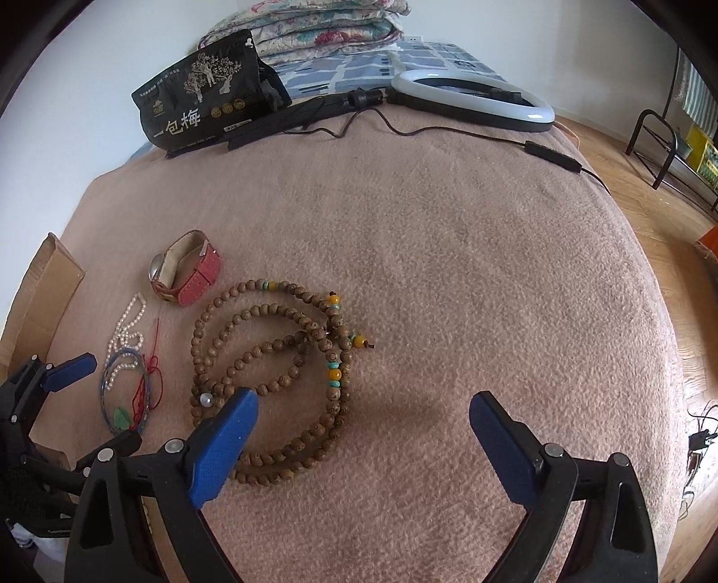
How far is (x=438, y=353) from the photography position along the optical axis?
5.37 inches

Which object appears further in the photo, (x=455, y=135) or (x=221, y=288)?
(x=455, y=135)

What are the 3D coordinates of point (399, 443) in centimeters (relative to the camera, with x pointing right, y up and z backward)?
(1.8, -6.2, -11.8)

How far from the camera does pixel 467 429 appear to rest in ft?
0.383

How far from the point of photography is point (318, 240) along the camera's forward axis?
0.596 feet

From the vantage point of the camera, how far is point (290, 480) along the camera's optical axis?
0.114 m

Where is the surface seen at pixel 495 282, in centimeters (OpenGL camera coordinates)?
(8.1, 1.7, -15.1)

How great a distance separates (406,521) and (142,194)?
473mm

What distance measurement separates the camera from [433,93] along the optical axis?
0.823 ft

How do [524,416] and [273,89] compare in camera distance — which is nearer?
[524,416]

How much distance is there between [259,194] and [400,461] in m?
0.233

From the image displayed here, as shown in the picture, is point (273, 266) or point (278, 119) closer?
point (273, 266)

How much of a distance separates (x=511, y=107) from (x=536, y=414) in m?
0.333

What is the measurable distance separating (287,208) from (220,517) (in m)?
0.219

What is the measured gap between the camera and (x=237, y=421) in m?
0.092

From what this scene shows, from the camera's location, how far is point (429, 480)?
0.355 ft

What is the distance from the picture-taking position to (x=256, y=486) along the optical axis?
113 mm
